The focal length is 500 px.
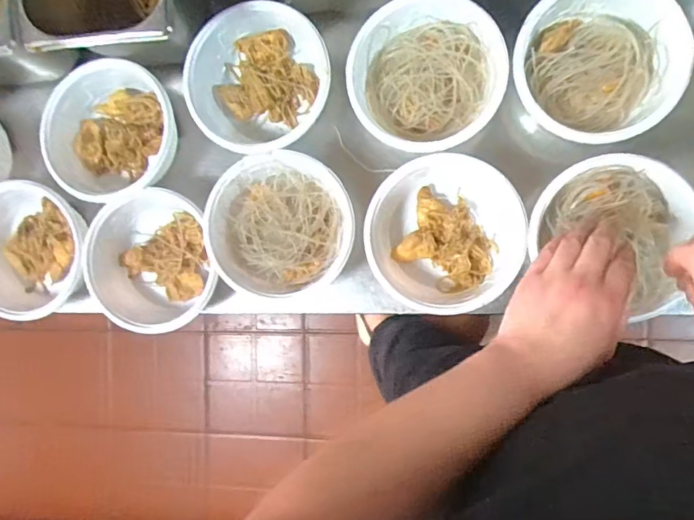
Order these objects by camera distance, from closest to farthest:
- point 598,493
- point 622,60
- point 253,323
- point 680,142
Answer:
point 598,493, point 622,60, point 680,142, point 253,323

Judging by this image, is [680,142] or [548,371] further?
[680,142]

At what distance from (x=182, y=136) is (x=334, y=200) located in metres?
0.219

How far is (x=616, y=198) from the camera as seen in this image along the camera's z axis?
53.0cm

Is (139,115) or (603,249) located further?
(139,115)

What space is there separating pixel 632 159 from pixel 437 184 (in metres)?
0.207

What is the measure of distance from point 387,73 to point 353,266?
23.3cm

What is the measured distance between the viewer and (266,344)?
146.2 cm

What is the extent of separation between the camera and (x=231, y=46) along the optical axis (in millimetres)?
621

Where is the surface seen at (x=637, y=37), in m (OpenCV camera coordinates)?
(0.316, -0.242, 0.545)

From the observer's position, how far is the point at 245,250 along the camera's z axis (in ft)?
2.002

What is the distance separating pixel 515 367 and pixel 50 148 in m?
0.569

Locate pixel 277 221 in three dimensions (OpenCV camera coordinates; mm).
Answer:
(-84, -46, 605)

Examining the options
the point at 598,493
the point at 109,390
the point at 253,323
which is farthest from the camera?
the point at 109,390

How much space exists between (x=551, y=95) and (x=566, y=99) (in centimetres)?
1.7

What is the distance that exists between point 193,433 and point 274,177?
3.994ft

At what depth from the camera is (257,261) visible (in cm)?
60.8

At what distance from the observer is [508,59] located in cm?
54.1

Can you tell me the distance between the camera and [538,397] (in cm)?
43.0

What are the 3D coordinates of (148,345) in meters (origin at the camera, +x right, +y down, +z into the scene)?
(-0.601, 0.258, 1.521)

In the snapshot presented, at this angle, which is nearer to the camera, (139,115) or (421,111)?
(421,111)

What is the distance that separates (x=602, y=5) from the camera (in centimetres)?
55.8

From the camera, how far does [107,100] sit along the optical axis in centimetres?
63.6
